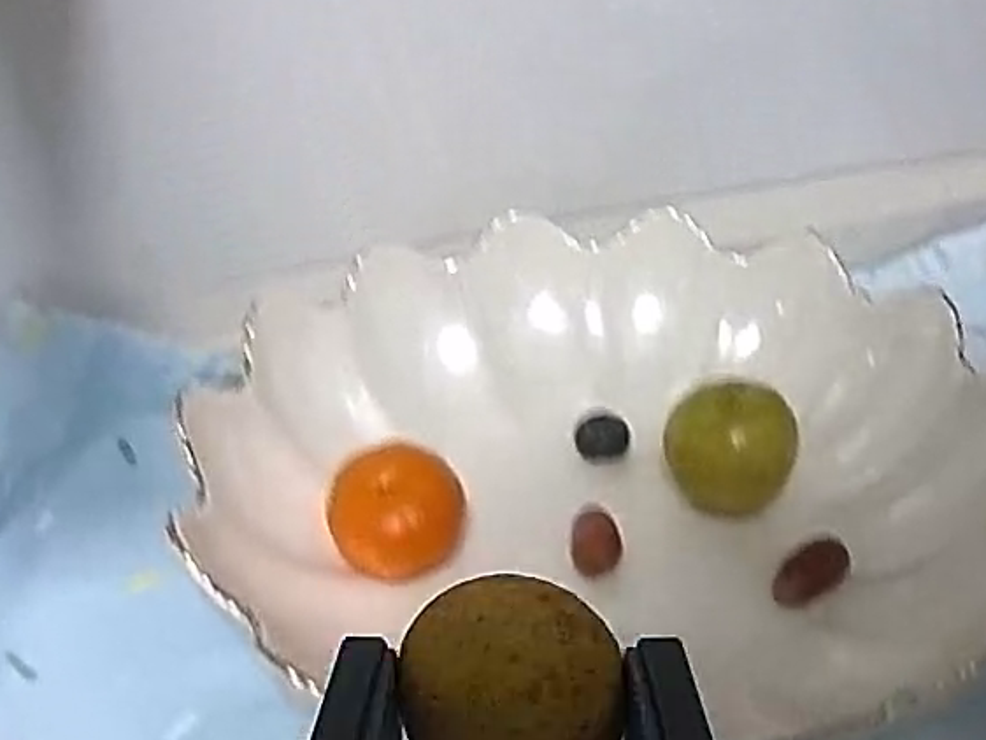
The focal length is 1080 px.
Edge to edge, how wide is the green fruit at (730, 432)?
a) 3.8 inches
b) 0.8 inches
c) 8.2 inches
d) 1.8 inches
d
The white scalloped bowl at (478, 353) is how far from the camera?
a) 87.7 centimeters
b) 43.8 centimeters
b
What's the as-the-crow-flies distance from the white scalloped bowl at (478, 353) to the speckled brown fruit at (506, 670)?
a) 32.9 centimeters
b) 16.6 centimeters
a
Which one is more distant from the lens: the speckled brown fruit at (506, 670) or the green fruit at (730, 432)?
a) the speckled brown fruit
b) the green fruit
b
